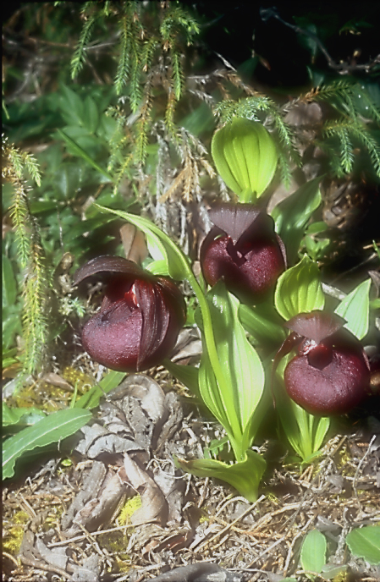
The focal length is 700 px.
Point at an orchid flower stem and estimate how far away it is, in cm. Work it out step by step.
Location: (212, 354)
Endpoints: (185, 262), (239, 458)
Apparent size = sqrt((239 - 185)^2 + (458 - 262)^2) = 203 px
Actual size: about 11.3 cm
Distance from the camera = focal length * actual size / apparent size = 700 * 11.3 / 203 = 39.0 cm
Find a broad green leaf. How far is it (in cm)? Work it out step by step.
Location: (233, 368)
Endpoints: (221, 282), (241, 452)
Apparent size = sqrt((241 - 221)^2 + (452 - 282)^2) = 171 px
Actual size: about 10.2 cm
Distance from the camera = focal length * actual size / apparent size = 700 * 10.2 / 171 = 41.8 cm
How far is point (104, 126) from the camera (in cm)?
61.7
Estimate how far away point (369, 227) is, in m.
0.60
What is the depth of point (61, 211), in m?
0.60
